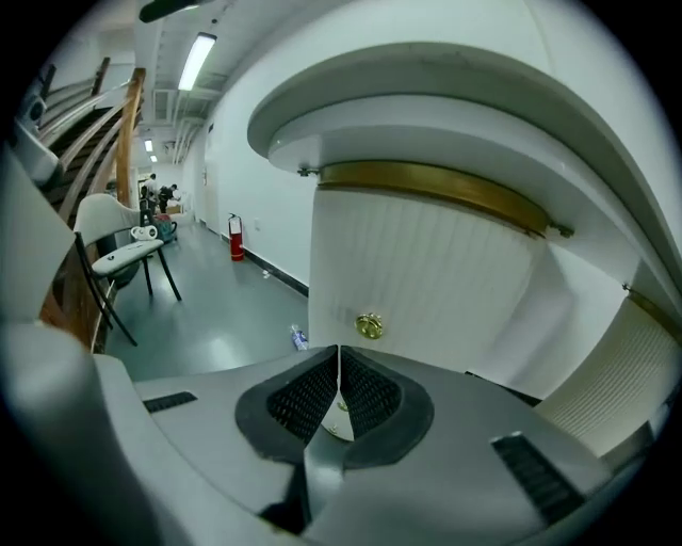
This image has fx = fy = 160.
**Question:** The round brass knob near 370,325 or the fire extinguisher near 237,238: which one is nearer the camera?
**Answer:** the round brass knob

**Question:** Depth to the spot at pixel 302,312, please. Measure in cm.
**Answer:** 100.8 centimeters

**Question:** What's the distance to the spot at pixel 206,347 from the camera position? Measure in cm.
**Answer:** 65.1 centimeters

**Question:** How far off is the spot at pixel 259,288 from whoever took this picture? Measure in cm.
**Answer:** 118.8 centimeters

